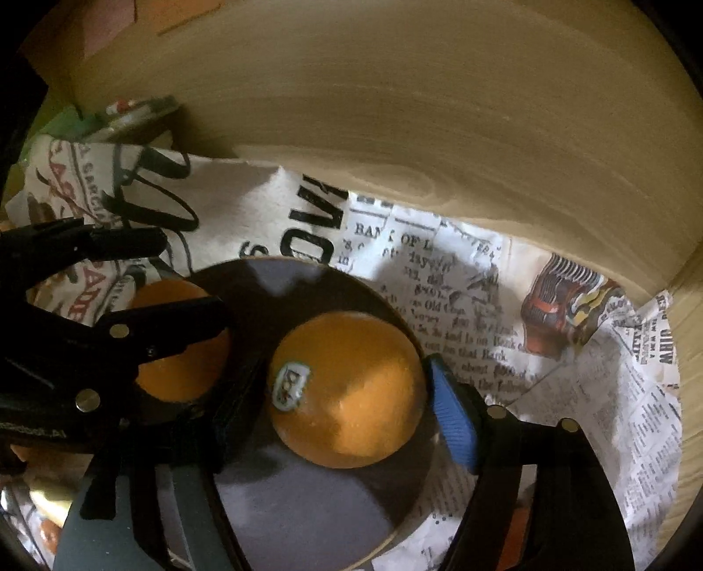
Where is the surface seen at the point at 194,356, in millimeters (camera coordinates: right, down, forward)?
(-69, 31, 109)

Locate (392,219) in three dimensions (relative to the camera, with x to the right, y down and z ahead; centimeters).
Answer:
(3.7, -5.5, 20.2)

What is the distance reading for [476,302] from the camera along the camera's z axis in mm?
183

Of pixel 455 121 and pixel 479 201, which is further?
pixel 479 201

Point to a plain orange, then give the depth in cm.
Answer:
(183, 375), 10.6 cm

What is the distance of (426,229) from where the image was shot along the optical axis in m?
0.195

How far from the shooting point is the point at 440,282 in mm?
196

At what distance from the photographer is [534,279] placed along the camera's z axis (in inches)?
6.98

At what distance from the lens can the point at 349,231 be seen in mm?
208

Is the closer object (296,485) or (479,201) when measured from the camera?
(296,485)

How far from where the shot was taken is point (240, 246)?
199 mm

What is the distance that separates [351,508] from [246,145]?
10.54 inches

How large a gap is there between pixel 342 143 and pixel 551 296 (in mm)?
205

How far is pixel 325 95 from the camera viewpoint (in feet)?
0.497

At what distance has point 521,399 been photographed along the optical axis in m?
0.138

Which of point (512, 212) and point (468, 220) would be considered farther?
point (468, 220)

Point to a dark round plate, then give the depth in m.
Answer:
(308, 505), 0.099 m

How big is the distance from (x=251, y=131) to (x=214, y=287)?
0.134 meters

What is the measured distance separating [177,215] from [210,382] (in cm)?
13.8
